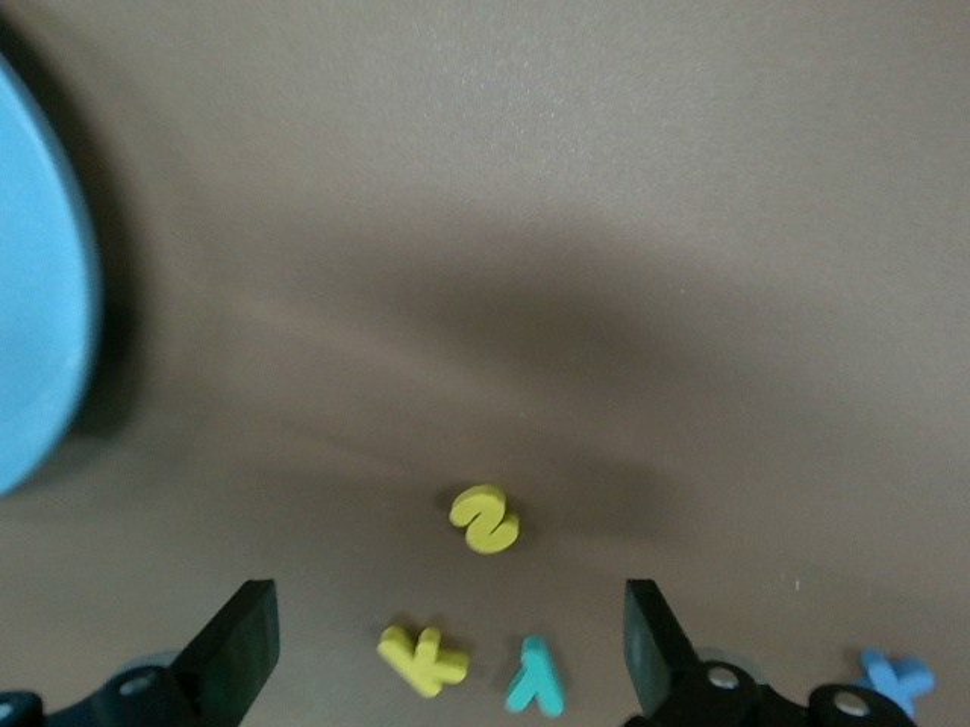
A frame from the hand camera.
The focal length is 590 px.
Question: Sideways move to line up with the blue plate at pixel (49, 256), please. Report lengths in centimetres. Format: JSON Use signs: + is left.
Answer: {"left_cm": 13.2}

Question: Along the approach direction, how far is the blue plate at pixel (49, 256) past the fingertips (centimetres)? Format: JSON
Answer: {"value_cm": 3.2}

